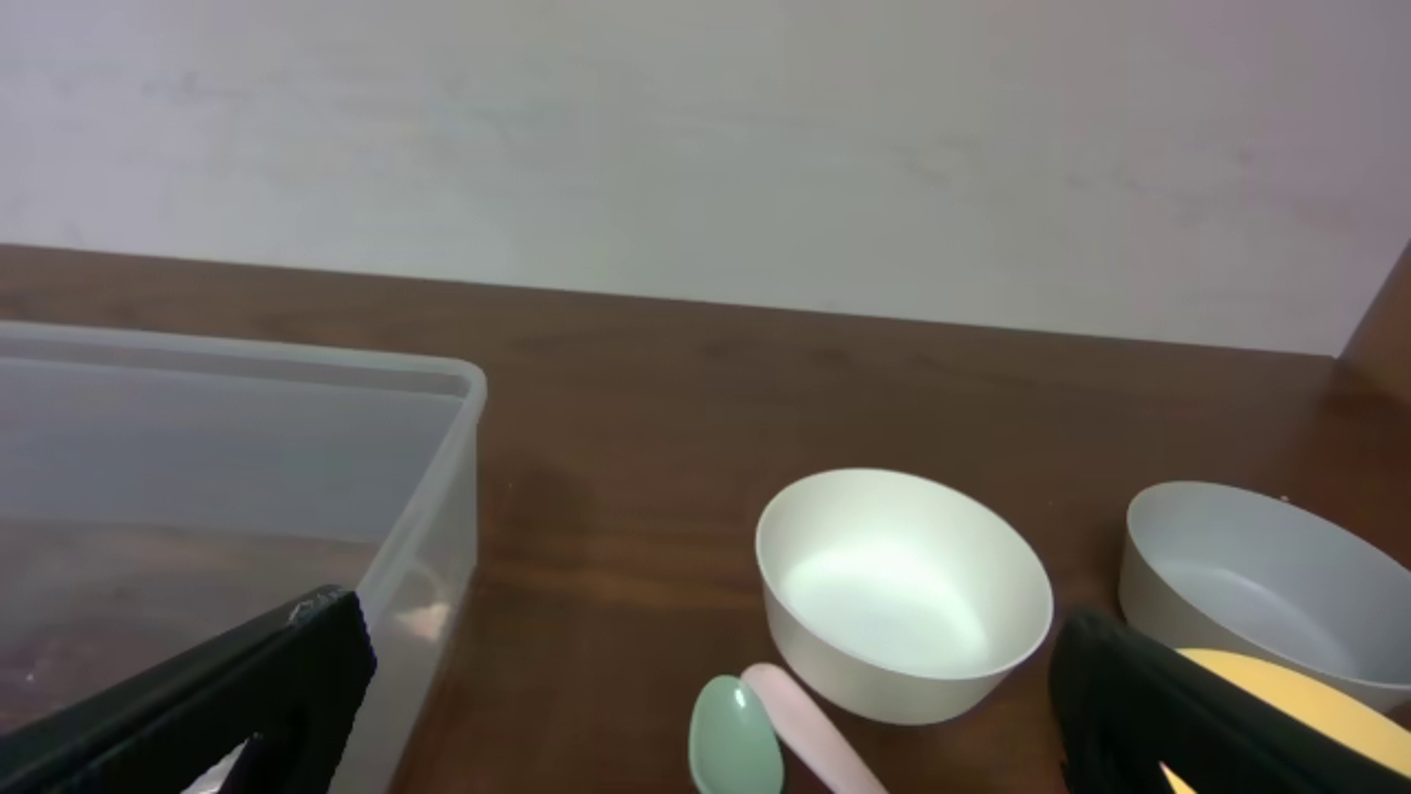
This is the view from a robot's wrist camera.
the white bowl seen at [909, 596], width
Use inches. About 5 in across.
